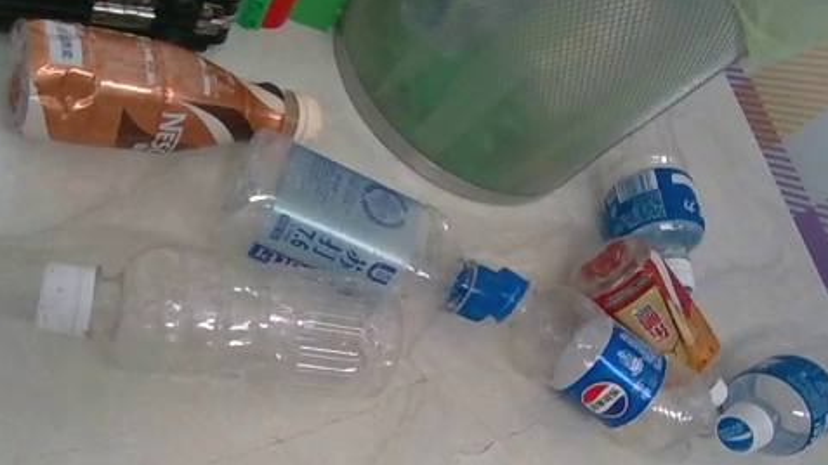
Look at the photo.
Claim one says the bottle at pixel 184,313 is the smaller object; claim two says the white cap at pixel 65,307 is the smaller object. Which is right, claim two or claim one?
claim two
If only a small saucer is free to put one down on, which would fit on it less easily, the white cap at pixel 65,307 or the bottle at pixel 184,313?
the bottle
